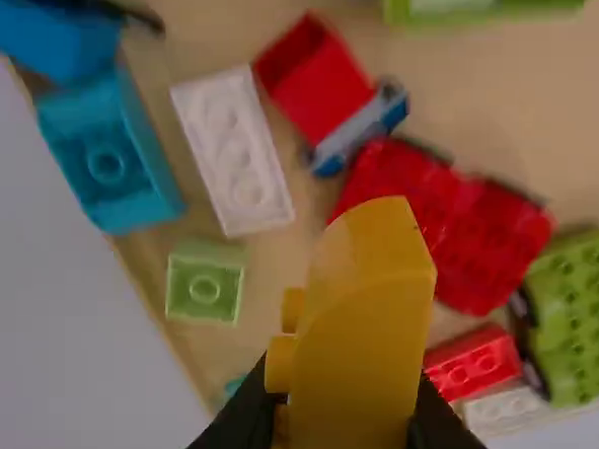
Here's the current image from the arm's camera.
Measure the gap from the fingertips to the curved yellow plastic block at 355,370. Around 3.4 cm to the curved yellow plastic block at 355,370.
